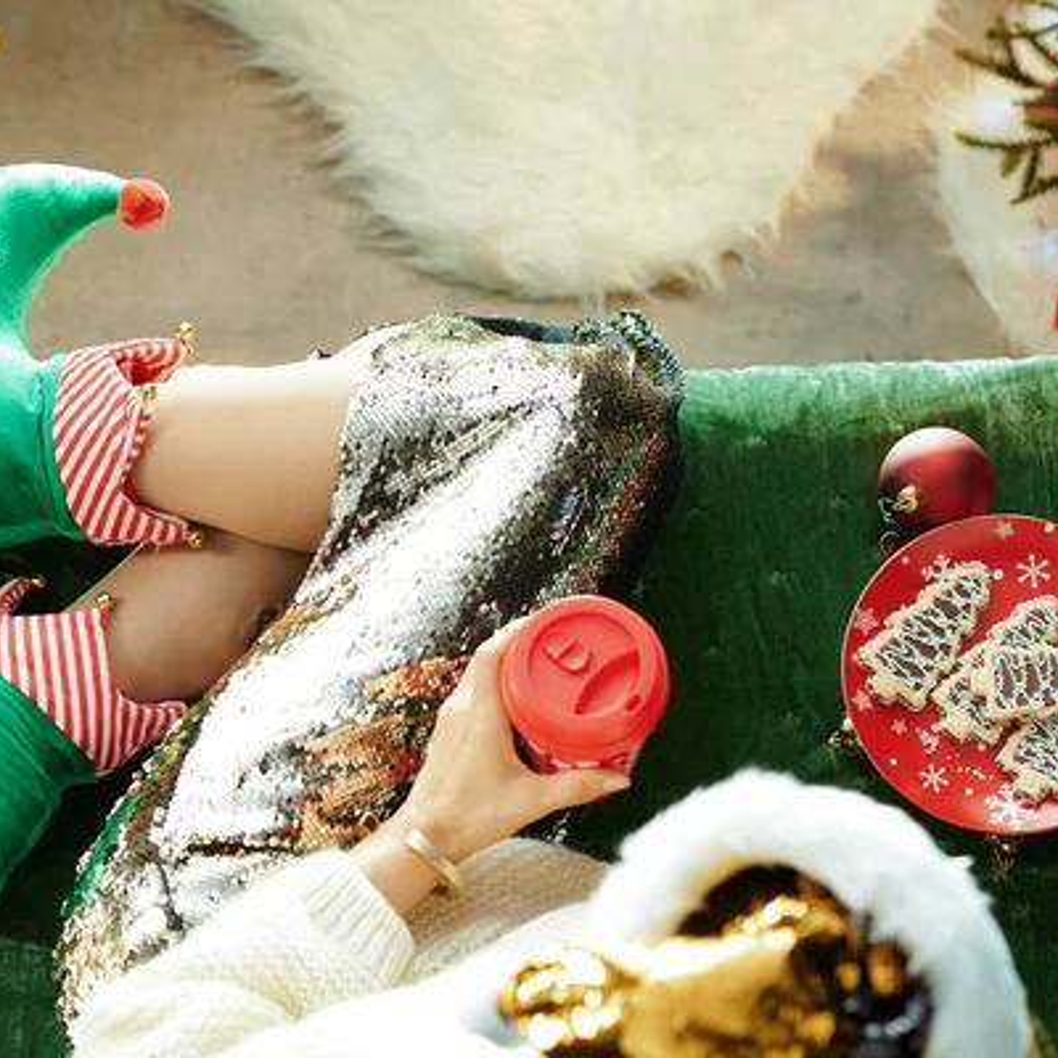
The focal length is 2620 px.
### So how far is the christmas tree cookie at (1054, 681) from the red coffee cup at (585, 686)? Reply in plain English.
It's about 0.39 meters.

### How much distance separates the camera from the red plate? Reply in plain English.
Roughly 1.72 meters from the viewpoint.

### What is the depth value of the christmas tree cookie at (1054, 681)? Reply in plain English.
I'd estimate 1.68 meters.

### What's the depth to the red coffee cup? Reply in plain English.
Approximately 1.45 meters.

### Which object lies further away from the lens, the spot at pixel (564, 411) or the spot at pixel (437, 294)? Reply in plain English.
the spot at pixel (437, 294)

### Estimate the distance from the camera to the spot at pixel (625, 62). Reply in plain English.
The depth is 2.26 meters.

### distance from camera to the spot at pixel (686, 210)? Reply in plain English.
The spot at pixel (686, 210) sits about 2.24 meters away.

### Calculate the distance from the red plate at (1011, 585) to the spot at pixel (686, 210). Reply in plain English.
Around 0.63 meters, point to point.

